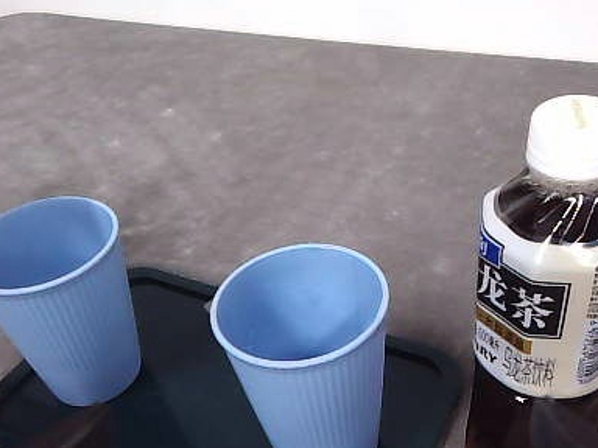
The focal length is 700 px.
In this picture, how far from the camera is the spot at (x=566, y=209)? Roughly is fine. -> 23 centimetres
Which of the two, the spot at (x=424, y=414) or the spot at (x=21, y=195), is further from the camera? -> the spot at (x=21, y=195)
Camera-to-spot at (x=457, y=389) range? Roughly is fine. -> 40 centimetres
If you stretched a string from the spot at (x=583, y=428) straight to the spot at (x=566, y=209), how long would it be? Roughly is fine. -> 14 centimetres
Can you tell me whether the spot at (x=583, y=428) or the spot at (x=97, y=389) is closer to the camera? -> the spot at (x=583, y=428)
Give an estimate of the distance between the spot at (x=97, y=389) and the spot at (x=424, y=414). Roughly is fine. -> 19 centimetres
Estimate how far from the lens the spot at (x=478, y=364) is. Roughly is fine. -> 29 centimetres
